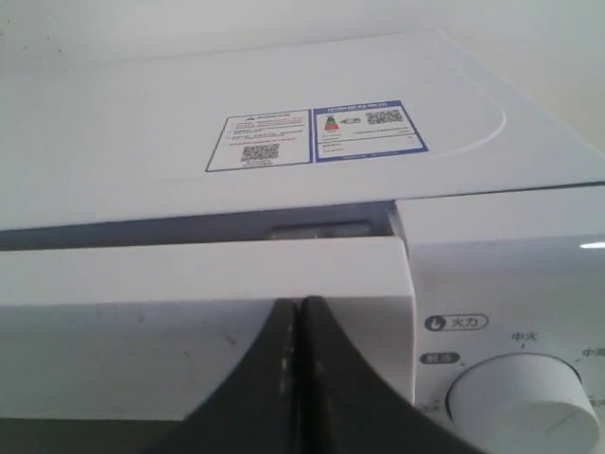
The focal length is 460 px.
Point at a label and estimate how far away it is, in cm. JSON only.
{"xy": [267, 139], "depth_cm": 21.5}
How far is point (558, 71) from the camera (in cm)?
41.6
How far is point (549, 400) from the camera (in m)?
0.143
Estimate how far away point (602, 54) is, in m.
0.406
